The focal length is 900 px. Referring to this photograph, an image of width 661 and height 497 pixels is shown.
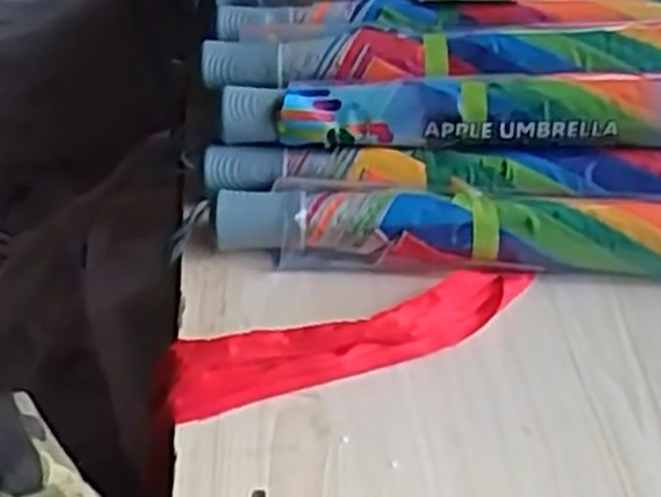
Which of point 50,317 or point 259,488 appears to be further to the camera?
point 50,317

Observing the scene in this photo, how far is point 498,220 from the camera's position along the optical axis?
21.44 inches

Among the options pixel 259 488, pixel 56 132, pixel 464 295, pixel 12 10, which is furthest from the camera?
pixel 56 132

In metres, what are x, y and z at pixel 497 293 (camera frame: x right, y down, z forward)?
(0.100, 0.027, 0.546)

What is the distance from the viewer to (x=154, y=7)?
900 millimetres

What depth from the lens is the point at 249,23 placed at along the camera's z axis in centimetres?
61.4

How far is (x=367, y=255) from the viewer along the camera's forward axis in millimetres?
553

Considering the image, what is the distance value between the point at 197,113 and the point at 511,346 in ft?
0.862

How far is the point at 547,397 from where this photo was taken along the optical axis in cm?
50.5

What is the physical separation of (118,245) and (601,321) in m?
0.538

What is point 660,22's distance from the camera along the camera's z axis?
61.9 centimetres

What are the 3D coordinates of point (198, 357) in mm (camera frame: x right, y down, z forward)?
(-74, 61, 507)

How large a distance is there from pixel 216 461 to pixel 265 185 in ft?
0.574

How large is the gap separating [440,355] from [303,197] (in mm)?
128

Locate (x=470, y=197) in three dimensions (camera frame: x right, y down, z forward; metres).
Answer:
(0.087, -0.032, 0.560)

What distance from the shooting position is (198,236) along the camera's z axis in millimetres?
567

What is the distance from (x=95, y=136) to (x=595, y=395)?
2.119ft

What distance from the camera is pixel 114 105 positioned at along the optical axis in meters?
0.931

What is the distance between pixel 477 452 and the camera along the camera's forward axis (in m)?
0.483

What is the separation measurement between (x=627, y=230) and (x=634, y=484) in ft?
0.501

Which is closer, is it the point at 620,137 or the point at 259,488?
the point at 259,488

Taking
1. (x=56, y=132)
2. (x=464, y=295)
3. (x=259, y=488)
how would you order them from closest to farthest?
(x=259, y=488)
(x=464, y=295)
(x=56, y=132)
